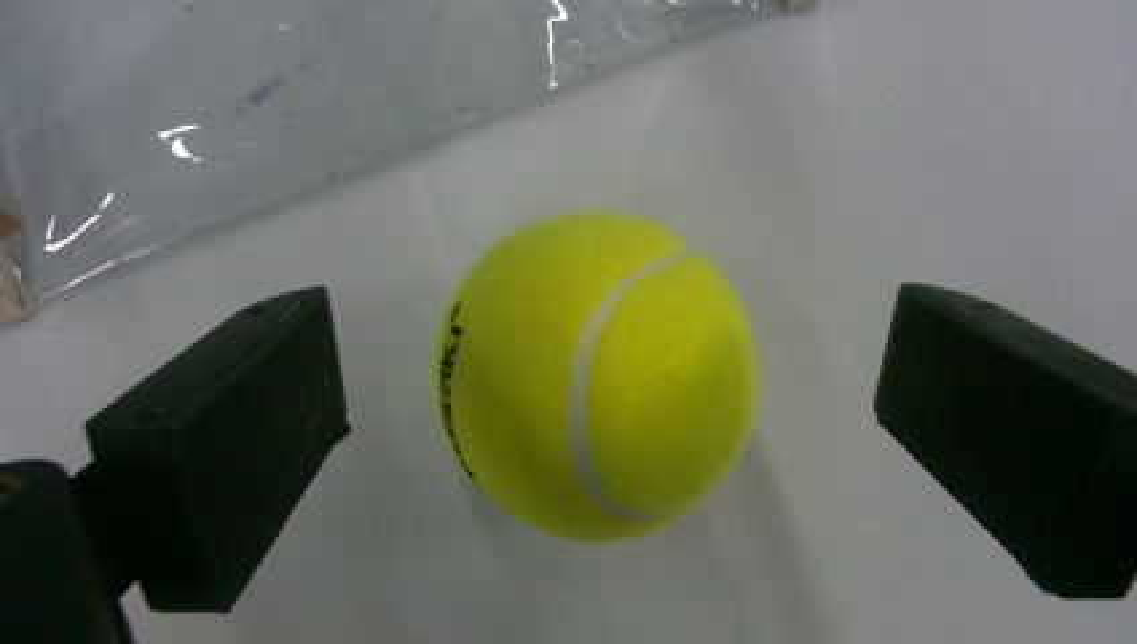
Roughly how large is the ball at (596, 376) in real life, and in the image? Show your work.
Real size ≈ 5.9 cm
Endpoints: (596, 216), (596, 540)
Size in the image = 540 - 216 = 324 px
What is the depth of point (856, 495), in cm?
15.2
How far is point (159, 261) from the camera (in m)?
0.164
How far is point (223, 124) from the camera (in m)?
0.168
